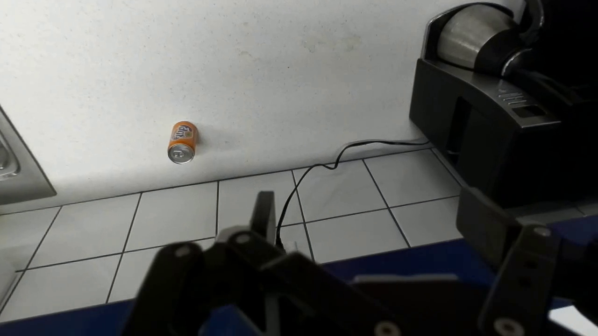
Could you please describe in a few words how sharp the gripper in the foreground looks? Somewhat blurry and out of focus
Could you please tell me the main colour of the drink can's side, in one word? Orange
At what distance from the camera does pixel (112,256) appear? approximately 74.2 cm
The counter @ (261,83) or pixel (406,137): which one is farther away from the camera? pixel (406,137)
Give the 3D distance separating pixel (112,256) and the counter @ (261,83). approximately 50.3 cm
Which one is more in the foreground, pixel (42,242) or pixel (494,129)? pixel (494,129)
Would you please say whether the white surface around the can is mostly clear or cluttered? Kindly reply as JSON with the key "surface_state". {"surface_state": "mostly clear"}
